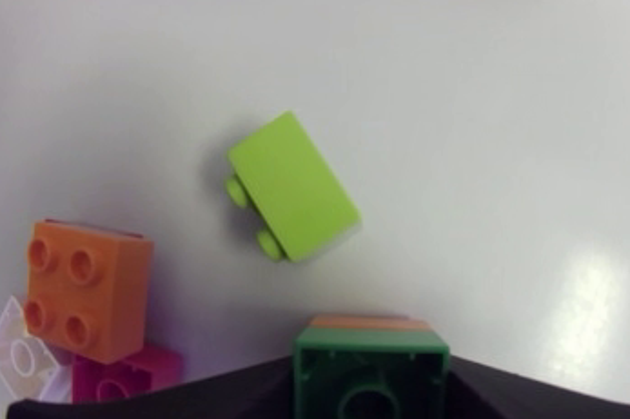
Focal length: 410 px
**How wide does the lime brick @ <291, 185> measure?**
Best guess: 1.9 centimetres.

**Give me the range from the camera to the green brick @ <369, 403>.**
Roughly 9.1 centimetres from the viewpoint.

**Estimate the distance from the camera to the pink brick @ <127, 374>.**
I'd say 10.4 centimetres.

